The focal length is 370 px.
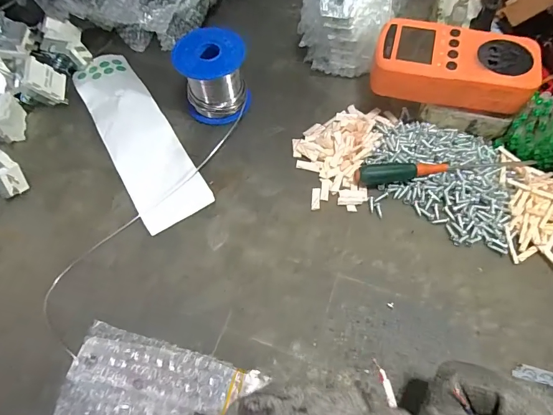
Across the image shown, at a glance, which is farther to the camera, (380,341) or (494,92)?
(494,92)

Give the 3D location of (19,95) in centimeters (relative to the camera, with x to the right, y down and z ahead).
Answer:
(-24.6, -10.7, 35.3)

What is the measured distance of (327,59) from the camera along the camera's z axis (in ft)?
1.23

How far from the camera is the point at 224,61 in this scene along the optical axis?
1.043 feet

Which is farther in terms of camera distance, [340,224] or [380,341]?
[340,224]

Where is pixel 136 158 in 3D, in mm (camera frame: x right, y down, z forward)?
(-126, -44, 332)

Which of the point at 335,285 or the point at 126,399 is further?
the point at 335,285

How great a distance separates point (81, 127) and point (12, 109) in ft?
0.20

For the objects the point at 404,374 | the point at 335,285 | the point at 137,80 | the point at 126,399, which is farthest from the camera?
the point at 137,80

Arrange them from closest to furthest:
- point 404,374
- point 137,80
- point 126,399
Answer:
point 126,399, point 404,374, point 137,80

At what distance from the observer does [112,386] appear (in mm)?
234

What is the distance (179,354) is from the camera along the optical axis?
0.796 ft

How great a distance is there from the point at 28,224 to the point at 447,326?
345 mm

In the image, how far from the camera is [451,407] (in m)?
0.18

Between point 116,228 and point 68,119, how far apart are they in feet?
0.47

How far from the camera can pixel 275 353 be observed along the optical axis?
0.26 metres

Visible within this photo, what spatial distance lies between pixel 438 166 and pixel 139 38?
1.109ft

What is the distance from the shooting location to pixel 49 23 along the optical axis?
37.8 cm

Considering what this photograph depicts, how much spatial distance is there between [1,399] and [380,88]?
367mm

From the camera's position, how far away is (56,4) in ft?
1.24

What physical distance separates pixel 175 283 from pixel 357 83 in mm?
263

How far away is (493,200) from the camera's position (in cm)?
30.5

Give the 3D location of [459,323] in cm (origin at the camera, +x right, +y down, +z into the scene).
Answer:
(13.2, 8.4, 26.6)
